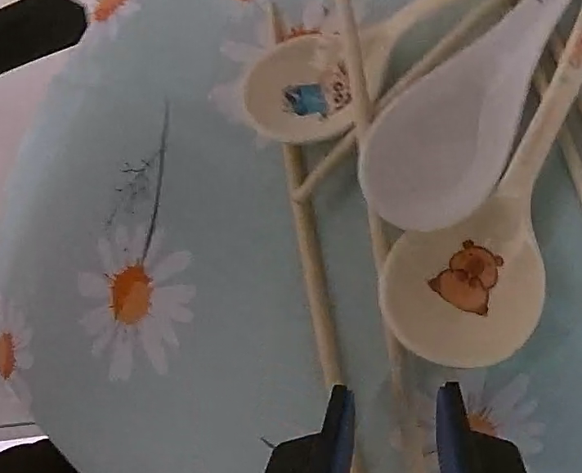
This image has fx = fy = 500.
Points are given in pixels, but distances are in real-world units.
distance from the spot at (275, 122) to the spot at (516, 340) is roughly 4 inches
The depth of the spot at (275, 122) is 6 inches.
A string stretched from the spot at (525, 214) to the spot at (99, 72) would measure 8 inches.
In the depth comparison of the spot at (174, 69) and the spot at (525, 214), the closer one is the spot at (525, 214).
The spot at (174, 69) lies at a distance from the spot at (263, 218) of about 3 inches.
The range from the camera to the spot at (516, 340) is 4 inches.
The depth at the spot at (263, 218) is 6 inches.
